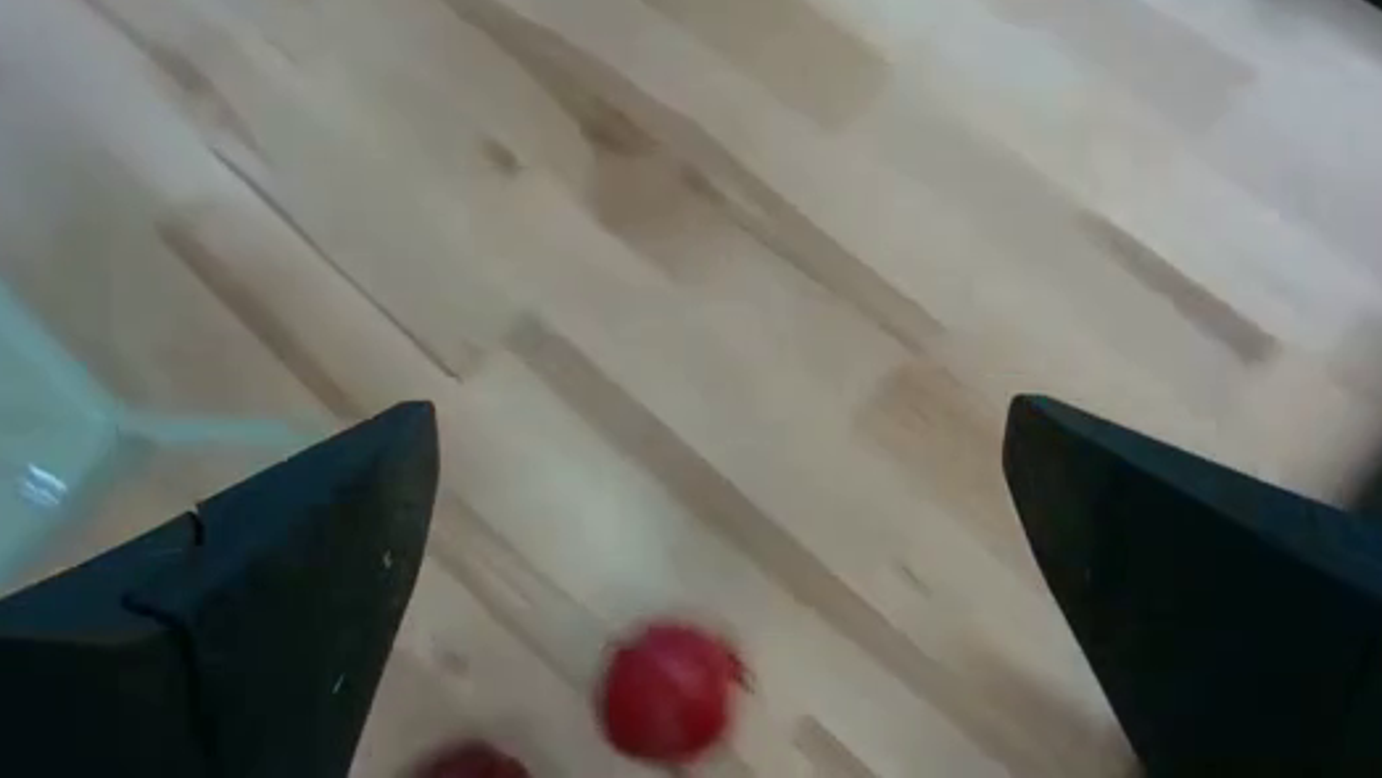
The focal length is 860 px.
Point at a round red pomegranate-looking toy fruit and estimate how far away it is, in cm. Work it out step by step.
Pixel: (676, 668)
Edges: (608, 673), (729, 713)
Size in the image = √((729 − 608)² + (713 − 673)²) = 127 px
Actual size ≈ 4.2 cm
Distance = focal length × actual size ÷ size in the image = 860 × 4.2 ÷ 127 = 28.4 cm
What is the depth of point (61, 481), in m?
0.217
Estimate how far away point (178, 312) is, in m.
0.372
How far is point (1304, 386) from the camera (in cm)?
31.5
